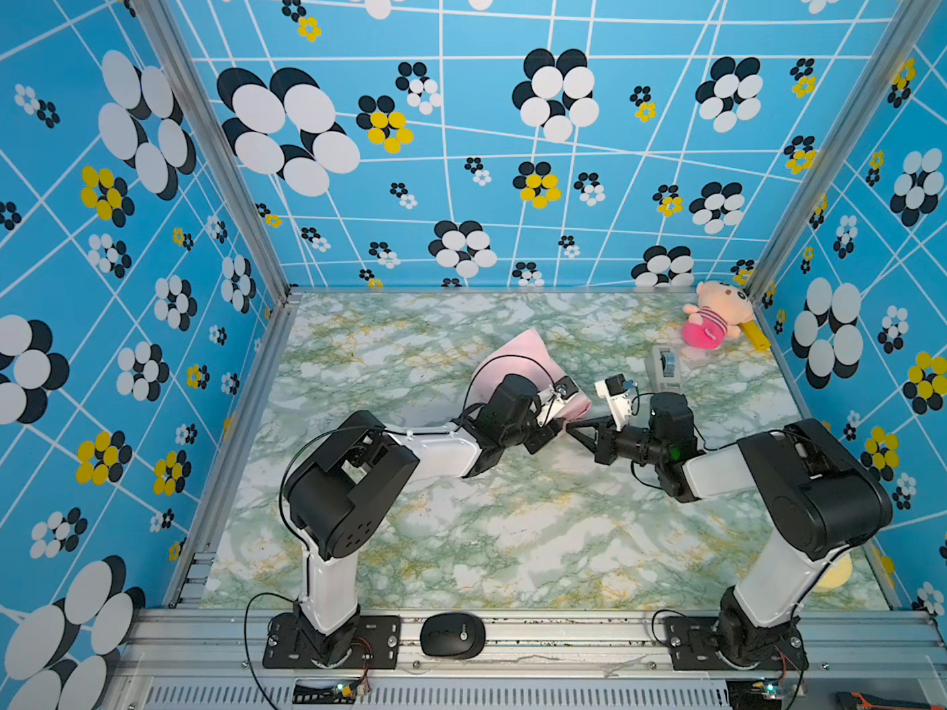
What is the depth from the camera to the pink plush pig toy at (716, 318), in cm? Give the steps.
Opposite edges: (697, 299), (735, 337)
Physical size ≈ 11.6 cm
Size in pixels = √((735 - 697)² + (337 - 299)²) = 54 px
Focal length ≈ 490 px
Distance = focal length × physical size / size in pixels = 490 × 11.6 / 54 = 105.3 cm
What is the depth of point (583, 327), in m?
1.162
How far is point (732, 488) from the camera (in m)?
0.636
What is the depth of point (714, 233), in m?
1.138
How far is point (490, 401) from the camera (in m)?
0.746
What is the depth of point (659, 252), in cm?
118.8
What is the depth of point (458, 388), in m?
1.048
